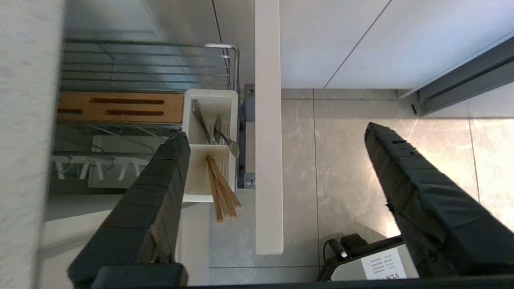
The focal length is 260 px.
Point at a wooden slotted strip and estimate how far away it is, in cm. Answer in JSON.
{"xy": [121, 106], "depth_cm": 40.0}
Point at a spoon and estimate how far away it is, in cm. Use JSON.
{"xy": [219, 130], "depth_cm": 43.7}
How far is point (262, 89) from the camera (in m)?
0.18
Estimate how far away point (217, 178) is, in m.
0.36
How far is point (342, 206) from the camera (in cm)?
92.8
